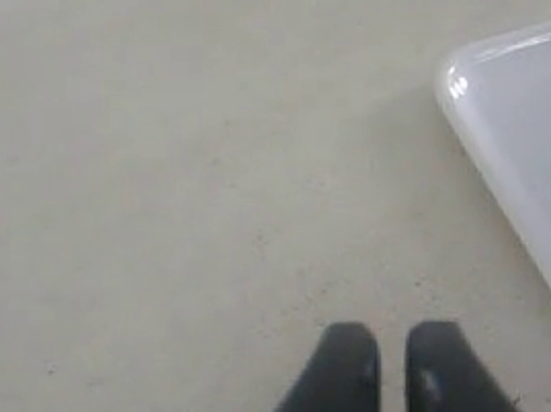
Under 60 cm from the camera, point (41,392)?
yes
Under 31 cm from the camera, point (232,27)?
no
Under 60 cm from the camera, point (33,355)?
yes
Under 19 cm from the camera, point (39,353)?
no
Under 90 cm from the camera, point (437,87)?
yes
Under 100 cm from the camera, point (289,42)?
yes
